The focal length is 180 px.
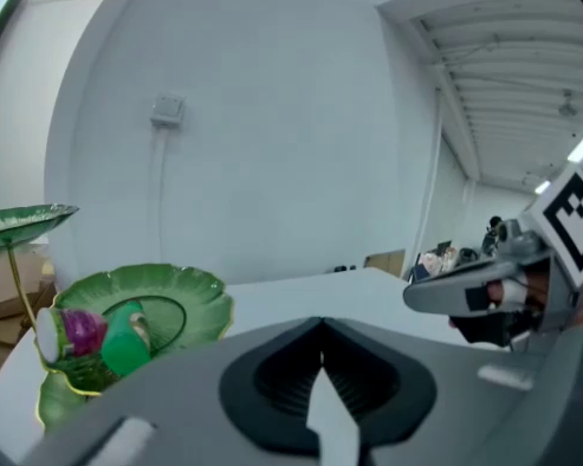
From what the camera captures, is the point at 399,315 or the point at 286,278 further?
the point at 286,278

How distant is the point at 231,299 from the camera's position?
7.16 inches

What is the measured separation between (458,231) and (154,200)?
5391 mm

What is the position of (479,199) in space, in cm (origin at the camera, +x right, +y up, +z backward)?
(476.5, 87.4, -305.2)

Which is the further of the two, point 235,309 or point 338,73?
point 338,73

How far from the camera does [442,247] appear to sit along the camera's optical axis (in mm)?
2870

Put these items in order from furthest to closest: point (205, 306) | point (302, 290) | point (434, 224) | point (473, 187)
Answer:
1. point (473, 187)
2. point (434, 224)
3. point (302, 290)
4. point (205, 306)

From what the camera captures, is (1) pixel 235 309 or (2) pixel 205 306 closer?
(2) pixel 205 306

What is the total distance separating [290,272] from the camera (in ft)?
2.550

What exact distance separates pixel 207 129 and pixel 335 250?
0.749 metres

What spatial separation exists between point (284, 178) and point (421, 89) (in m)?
1.515

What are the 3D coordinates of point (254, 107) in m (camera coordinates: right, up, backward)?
(-0.133, 0.420, -0.527)

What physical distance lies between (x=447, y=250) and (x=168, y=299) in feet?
15.097

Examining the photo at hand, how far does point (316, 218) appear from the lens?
77.7 cm

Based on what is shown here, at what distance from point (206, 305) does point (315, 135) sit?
2.301 ft

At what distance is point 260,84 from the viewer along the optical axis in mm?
507

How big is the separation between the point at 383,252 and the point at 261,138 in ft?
3.534

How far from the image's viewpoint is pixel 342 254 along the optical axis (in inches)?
36.66

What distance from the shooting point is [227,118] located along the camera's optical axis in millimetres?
500

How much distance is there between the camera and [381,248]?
44.95 inches

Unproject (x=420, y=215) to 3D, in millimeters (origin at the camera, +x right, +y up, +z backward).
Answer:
(1205, 163, -1413)

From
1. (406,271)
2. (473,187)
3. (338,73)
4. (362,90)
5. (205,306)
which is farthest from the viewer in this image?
(473,187)

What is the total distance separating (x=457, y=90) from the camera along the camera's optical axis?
3.821 feet
